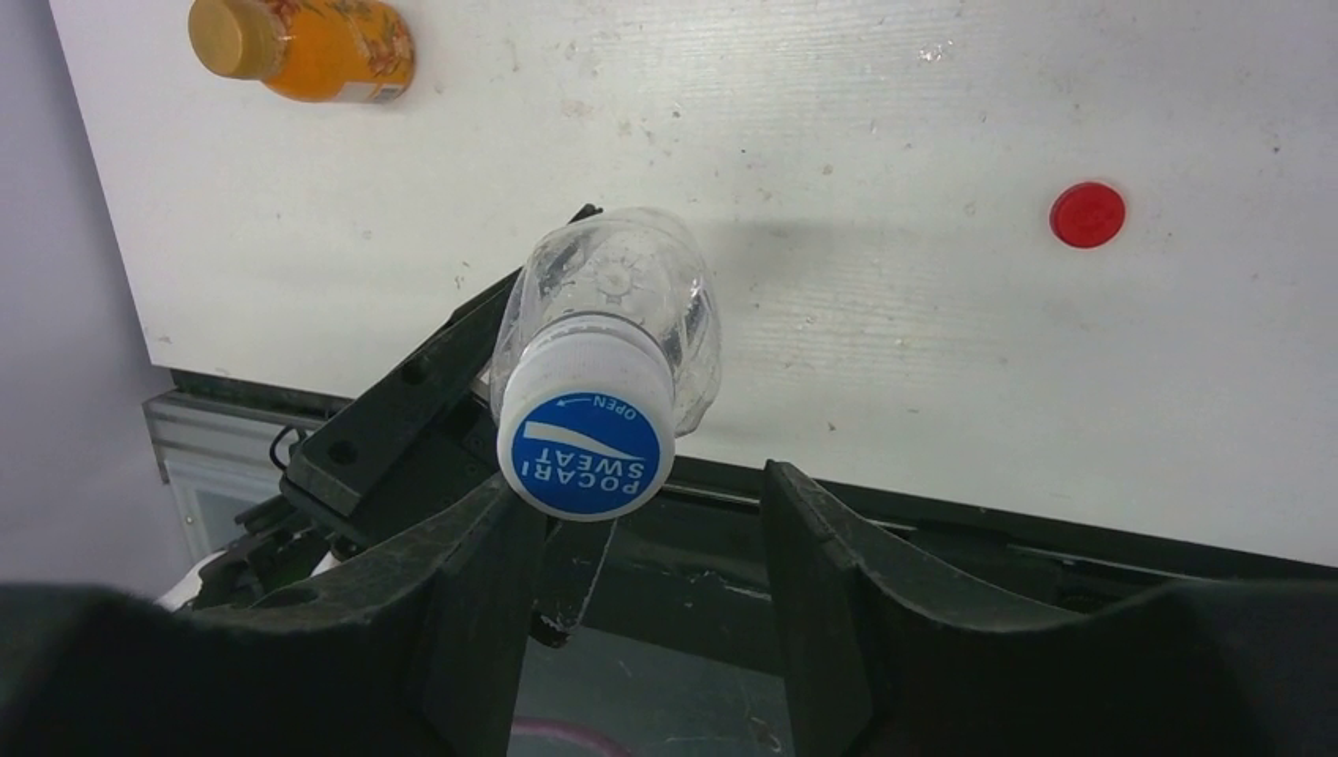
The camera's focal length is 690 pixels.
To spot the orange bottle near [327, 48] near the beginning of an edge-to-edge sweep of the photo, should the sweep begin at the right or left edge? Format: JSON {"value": "left"}
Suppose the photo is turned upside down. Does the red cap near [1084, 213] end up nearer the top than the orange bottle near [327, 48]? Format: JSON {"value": "yes"}
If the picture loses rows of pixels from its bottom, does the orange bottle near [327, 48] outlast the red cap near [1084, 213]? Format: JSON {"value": "yes"}
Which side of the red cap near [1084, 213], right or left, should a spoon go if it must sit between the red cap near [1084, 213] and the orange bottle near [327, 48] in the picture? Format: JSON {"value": "left"}
